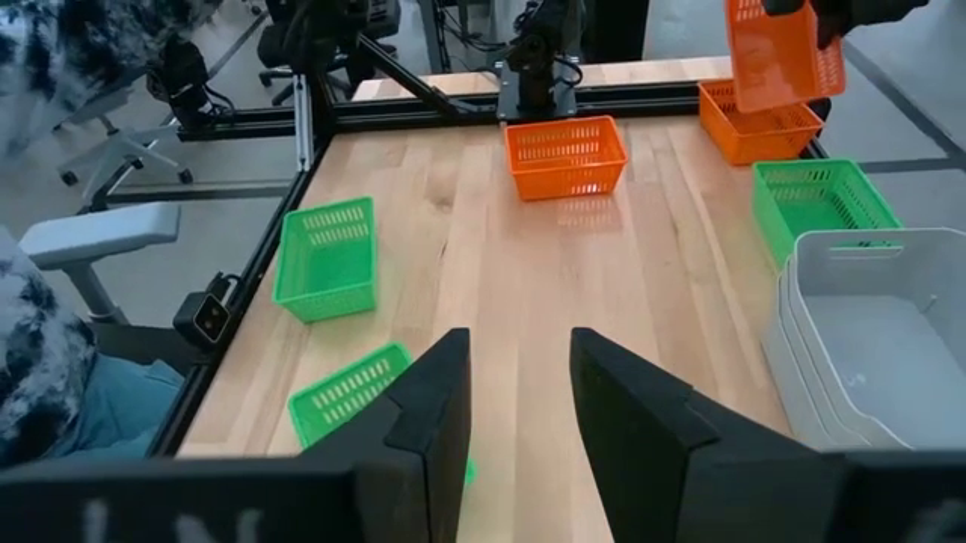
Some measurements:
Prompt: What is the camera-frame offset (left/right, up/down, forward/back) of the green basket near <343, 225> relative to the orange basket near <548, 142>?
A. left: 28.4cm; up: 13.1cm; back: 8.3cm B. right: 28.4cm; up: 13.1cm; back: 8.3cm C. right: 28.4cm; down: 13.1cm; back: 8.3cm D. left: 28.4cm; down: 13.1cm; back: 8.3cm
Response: D. left: 28.4cm; down: 13.1cm; back: 8.3cm

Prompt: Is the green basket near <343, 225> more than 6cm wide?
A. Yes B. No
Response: A. Yes

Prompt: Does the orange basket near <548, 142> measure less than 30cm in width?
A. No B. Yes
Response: B. Yes

